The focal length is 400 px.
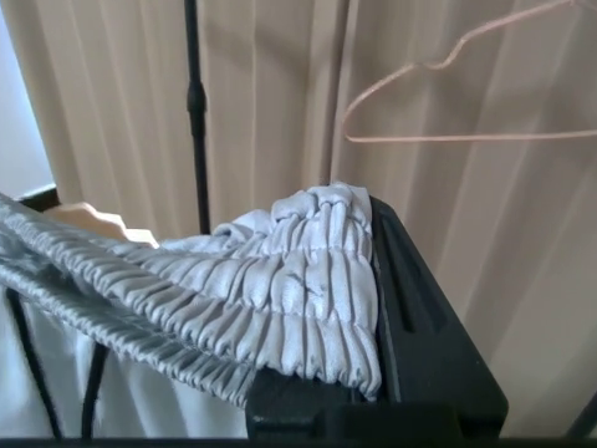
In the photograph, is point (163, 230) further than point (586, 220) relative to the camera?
Yes

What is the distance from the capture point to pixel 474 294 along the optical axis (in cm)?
84.8

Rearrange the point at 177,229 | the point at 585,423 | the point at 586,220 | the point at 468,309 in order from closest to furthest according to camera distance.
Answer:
the point at 585,423 < the point at 586,220 < the point at 468,309 < the point at 177,229

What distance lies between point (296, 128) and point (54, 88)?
801 mm

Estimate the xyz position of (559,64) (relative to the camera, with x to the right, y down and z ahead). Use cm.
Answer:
(37.9, -23.3, 56.2)

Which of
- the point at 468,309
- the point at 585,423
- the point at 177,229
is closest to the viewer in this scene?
the point at 585,423

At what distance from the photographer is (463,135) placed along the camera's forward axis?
2.257ft

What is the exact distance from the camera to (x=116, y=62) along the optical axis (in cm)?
100.3

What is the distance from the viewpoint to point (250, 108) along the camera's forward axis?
34.52 inches

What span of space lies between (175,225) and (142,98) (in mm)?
386

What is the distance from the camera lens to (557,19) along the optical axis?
0.536m

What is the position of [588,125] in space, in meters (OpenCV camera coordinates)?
(0.440, -0.150, 0.583)

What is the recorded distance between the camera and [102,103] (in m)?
1.114

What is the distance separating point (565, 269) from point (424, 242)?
0.264m

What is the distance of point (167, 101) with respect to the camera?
3.221ft

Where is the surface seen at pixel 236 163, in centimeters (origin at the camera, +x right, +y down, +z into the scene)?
(-14.4, -14.4, 98.3)

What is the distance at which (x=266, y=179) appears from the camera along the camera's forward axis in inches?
37.89

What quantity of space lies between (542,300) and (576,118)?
1.218ft

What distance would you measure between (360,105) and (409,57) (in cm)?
12.6

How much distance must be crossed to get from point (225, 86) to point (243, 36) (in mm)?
120

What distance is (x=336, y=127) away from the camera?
31.60 inches

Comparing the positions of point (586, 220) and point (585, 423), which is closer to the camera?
point (585, 423)

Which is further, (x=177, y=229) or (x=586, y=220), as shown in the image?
(x=177, y=229)
